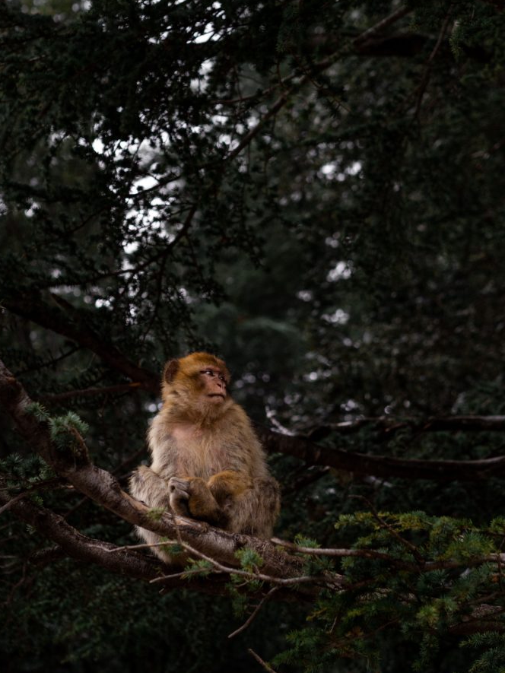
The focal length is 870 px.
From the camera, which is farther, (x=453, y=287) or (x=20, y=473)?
(x=453, y=287)

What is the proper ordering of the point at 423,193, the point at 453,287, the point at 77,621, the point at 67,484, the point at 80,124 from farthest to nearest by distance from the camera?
the point at 453,287, the point at 423,193, the point at 77,621, the point at 80,124, the point at 67,484

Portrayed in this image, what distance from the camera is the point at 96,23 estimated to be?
5.03m

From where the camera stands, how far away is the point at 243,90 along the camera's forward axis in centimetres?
896

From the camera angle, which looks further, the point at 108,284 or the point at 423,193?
the point at 423,193

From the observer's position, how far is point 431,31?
665 centimetres

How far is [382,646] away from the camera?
22.9ft

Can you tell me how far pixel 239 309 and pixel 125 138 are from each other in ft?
34.4

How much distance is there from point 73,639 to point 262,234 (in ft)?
21.3

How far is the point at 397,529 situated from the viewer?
3.38 m

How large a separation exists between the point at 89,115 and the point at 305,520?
10.9ft

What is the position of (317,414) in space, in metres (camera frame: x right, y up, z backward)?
(0.64, -0.77, -8.59)

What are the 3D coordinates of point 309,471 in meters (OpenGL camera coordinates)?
(0.45, -1.06, -6.86)

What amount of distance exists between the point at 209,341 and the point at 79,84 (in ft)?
8.14

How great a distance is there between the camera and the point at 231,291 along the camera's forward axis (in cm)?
1530

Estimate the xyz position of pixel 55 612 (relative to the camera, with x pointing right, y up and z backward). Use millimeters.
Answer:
(-1415, -1987, -6264)

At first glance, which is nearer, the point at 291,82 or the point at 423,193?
the point at 291,82

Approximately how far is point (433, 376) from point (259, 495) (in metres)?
5.26

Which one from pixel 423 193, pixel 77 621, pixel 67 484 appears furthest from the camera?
pixel 423 193

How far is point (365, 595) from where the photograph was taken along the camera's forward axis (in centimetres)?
350

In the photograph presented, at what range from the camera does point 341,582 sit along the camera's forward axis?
3.34 m

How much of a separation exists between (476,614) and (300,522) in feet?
9.75

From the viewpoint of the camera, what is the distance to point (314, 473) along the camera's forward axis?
6515 millimetres
